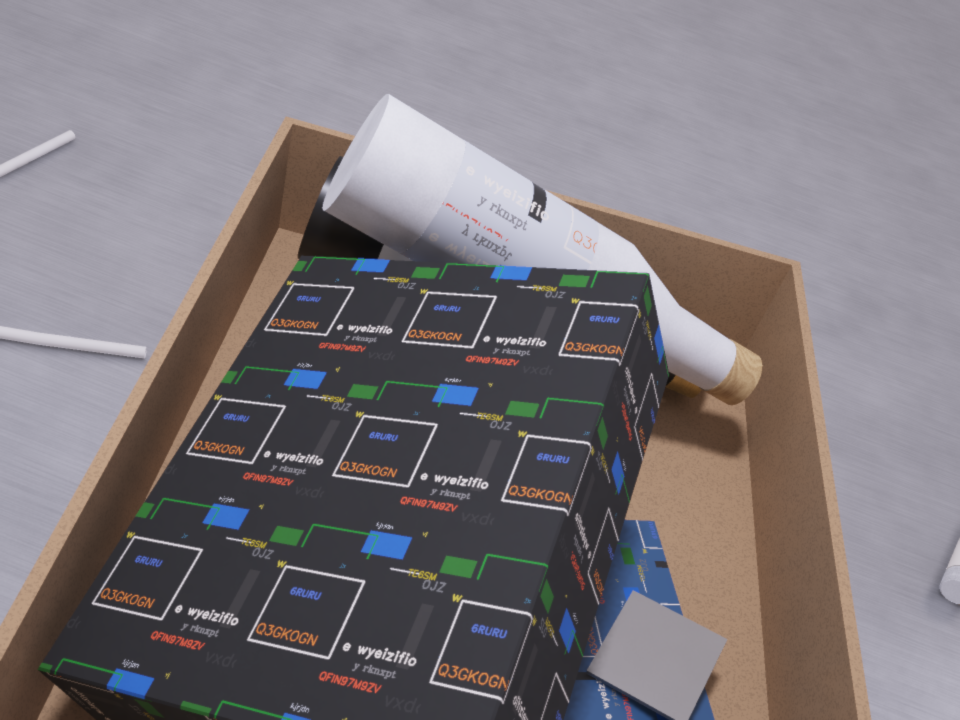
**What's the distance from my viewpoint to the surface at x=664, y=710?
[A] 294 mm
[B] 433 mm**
B

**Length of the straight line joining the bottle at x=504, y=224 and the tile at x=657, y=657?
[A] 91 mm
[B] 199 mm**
B

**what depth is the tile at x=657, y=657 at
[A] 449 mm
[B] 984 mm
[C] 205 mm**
A

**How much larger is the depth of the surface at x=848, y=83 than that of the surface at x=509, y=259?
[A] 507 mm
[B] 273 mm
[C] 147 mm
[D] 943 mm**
A

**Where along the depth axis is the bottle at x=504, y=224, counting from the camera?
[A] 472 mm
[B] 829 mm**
A

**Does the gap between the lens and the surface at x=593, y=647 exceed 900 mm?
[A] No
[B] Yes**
A

